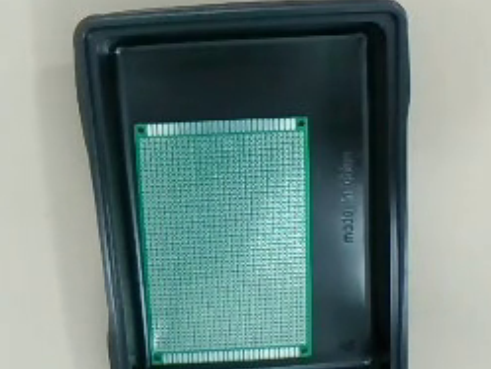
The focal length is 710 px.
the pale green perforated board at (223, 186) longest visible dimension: 11.8 centimeters
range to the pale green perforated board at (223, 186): 32.5 centimeters
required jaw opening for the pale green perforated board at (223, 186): 7.7 centimeters
